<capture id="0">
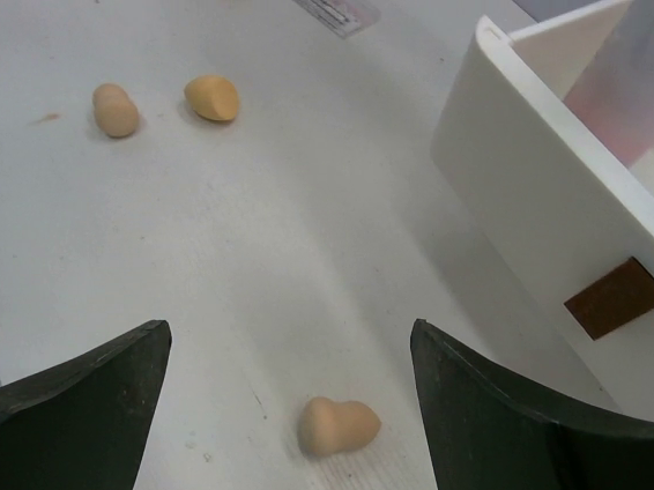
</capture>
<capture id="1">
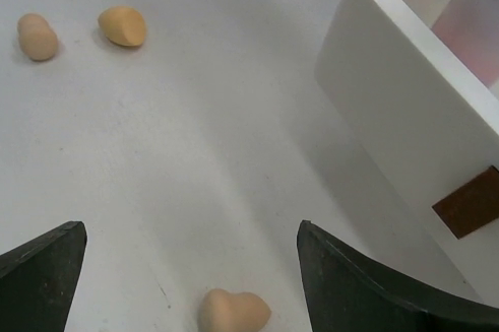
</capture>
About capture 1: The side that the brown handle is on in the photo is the right.
